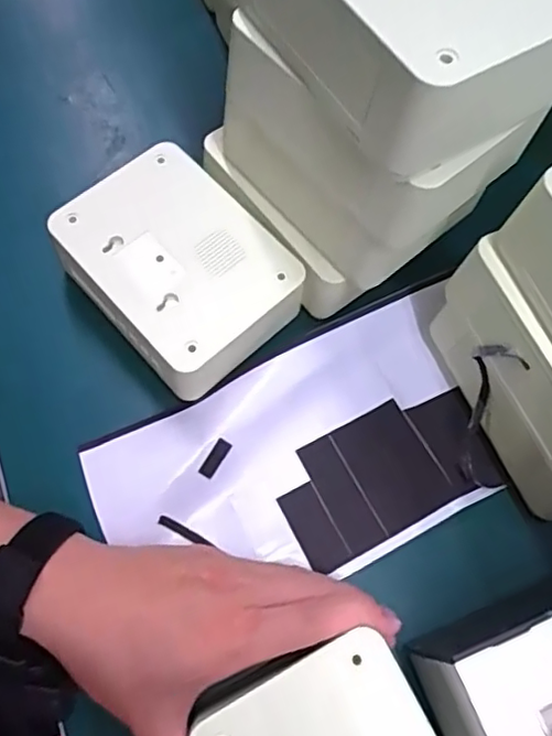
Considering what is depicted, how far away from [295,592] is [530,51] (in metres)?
0.263

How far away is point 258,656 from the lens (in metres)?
0.308

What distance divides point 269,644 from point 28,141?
0.405 metres

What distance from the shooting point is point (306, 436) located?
0.398 meters

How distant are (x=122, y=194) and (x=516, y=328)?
0.244 metres

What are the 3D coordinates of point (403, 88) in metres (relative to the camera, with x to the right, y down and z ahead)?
(0.048, -0.105, 0.226)

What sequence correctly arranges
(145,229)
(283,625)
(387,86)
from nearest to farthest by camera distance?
(387,86) < (283,625) < (145,229)

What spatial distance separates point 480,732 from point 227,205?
304 millimetres

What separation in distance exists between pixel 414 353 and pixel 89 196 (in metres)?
0.232

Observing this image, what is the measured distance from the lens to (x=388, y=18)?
0.229 meters

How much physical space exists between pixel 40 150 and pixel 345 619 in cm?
40.2

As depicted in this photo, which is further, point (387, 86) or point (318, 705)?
point (318, 705)

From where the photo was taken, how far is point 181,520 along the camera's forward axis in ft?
1.226

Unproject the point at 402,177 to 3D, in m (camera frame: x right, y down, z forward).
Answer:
(0.054, -0.082, 0.264)

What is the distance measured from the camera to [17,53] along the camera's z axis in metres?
0.509

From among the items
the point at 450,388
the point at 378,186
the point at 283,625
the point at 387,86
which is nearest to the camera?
the point at 387,86

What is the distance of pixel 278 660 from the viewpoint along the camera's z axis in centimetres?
31.2

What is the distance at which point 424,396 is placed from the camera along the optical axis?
0.414m

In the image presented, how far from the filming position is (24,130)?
480mm

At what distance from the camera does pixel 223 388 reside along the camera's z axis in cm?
39.5

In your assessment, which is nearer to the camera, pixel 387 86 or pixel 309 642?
pixel 387 86

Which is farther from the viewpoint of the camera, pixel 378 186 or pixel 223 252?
pixel 223 252

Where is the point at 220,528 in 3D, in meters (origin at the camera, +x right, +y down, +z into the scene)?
(-0.033, 0.093, 0.379)
